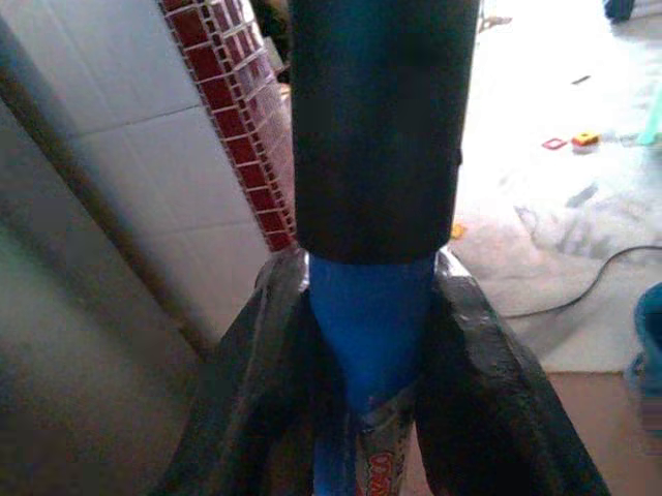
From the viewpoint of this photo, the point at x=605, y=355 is 34.8 in away.
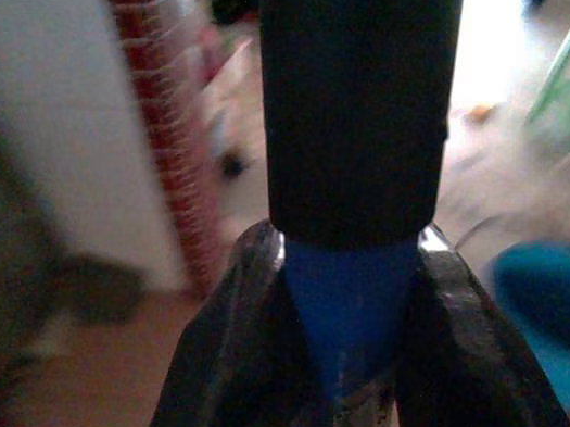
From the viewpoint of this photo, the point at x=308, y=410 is 3.1 in away.
